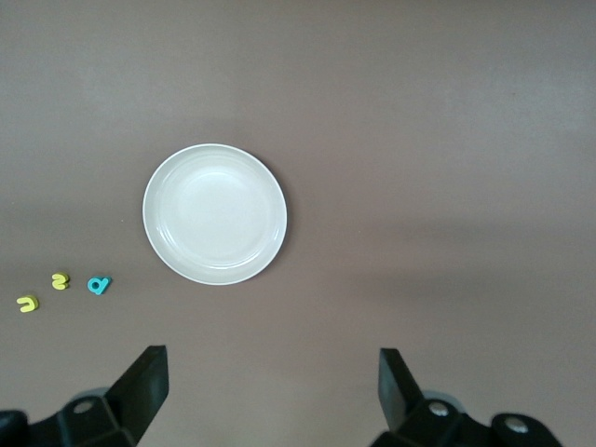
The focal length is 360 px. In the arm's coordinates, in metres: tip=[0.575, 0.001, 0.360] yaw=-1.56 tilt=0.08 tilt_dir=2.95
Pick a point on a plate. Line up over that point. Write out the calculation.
Plate: at (214, 204)
Going straight down, the gripper lands at: (294, 219)
Offset right in the picture ≈ -0.112 m
Offset up in the picture ≈ 0.023 m
Picture right, in the arm's axes = (cos(yaw), sin(yaw)) = (cos(-1.56), sin(-1.56)) = (0.011, -1.000)
Picture up, in the arm's axes = (-sin(yaw), cos(yaw)) = (1.000, 0.011)
Move = offset right × picture right + offset up × picture up = -0.112 × (0.011, -1.000) + 0.023 × (1.000, 0.011) = (0.022, 0.112) m
Goal = tip + move = (0.575, 0.001) + (0.022, 0.112) = (0.597, 0.113) m
Distance to move = √(0.022² + 0.112²) = 0.114 m
Already lined up (within 0.02 m)? 0.114 ≥ 0.02, so no
